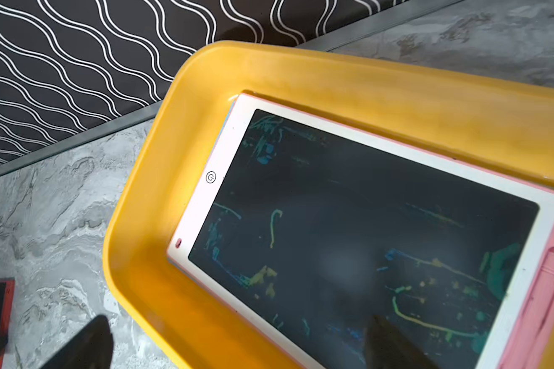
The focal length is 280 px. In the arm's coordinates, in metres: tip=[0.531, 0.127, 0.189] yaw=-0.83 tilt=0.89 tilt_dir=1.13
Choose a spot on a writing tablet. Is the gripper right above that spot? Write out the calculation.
Writing tablet: at (351, 240)
Spot straight below the gripper: (325, 303)
Offset right in the image ≈ 0.026 m
Offset up in the image ≈ 0.046 m
Image right, in the arm's axes = (cos(yaw), sin(yaw)) = (cos(-0.83), sin(-0.83)) = (0.675, -0.738)
Image up, in the arm's axes = (-sin(yaw), cos(yaw)) = (0.738, 0.675)
Move = offset right · image right + offset up · image up = 0.026 · (0.675, -0.738) + 0.046 · (0.738, 0.675) = (0.051, 0.012) m
Target = tip + move = (0.531, 0.127) + (0.051, 0.012) = (0.582, 0.139) m
Distance to move = √(0.051² + 0.012²) = 0.052 m
Lined up (within 0.02 m)? 0.052 ≥ 0.02, so no
